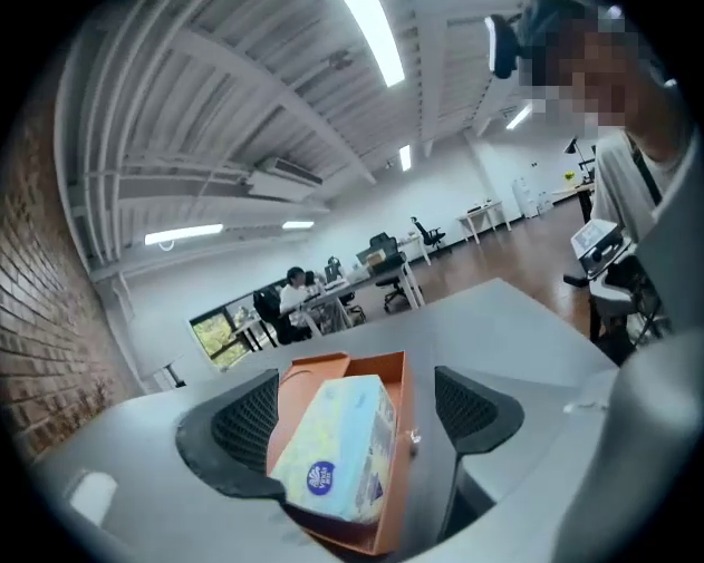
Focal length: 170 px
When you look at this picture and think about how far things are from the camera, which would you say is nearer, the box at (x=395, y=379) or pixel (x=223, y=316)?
The closer one is the box at (x=395, y=379).
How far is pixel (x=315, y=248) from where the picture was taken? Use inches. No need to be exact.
It's roughly 197 inches from the lens.
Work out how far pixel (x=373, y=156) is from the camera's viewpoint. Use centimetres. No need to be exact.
Its depth is about 312 centimetres.
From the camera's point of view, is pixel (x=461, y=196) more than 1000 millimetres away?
Yes.
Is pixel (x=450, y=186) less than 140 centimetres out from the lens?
No.
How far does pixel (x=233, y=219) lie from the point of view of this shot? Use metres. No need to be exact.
Approximately 2.86 metres.
